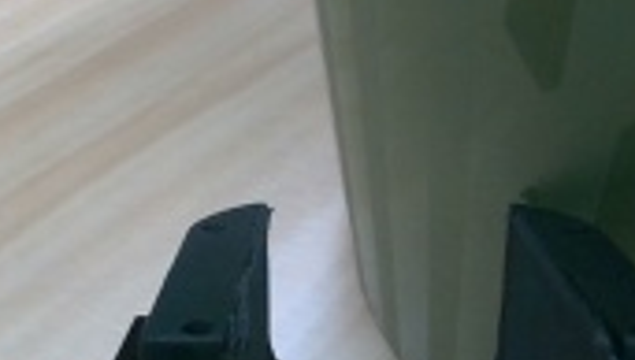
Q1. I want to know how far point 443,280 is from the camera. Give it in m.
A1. about 0.145 m

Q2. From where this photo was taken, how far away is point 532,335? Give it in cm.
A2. about 9.7 cm

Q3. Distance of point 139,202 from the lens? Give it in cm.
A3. about 21.3 cm

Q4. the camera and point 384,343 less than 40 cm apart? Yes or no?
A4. yes

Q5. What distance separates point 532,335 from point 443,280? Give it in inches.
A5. about 1.9 in

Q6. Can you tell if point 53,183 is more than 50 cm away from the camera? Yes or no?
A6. no

